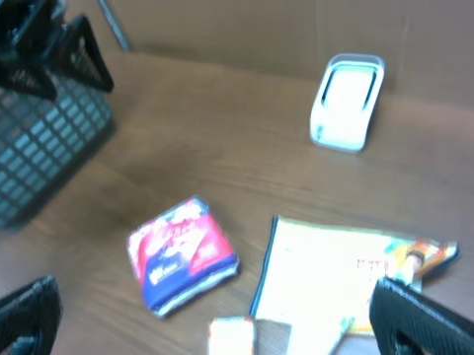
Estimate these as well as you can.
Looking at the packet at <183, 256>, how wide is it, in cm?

13.1

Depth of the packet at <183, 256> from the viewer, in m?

0.428

